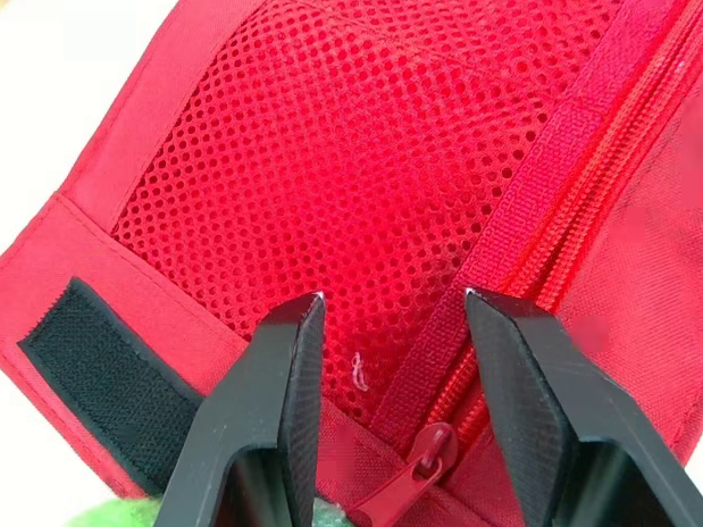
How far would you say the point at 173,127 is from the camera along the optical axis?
5.88 inches

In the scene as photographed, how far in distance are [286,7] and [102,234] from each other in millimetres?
97

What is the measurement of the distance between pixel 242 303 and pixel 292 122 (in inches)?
2.17

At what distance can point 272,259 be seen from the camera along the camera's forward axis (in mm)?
124

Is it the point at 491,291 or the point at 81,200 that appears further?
the point at 81,200

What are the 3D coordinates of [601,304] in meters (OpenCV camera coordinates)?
(0.055, 0.009, 0.098)

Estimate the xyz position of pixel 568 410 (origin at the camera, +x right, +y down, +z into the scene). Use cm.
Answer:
(3.0, 2.0, 6.0)

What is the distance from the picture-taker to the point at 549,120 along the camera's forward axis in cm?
10.5

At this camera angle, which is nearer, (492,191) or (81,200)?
(492,191)

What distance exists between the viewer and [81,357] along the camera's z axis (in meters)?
0.135

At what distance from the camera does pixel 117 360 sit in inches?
5.17

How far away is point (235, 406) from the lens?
0.064 meters

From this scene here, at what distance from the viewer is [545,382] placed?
0.065 metres

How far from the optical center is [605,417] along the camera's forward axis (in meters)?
0.059

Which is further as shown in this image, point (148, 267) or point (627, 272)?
point (148, 267)

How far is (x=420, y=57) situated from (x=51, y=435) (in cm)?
16.3

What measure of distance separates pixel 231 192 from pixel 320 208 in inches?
1.19

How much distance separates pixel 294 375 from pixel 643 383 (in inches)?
2.99

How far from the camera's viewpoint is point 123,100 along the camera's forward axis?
173 mm

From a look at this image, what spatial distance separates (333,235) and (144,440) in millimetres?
75

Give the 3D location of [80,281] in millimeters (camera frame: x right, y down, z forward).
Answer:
(-88, 6, 145)
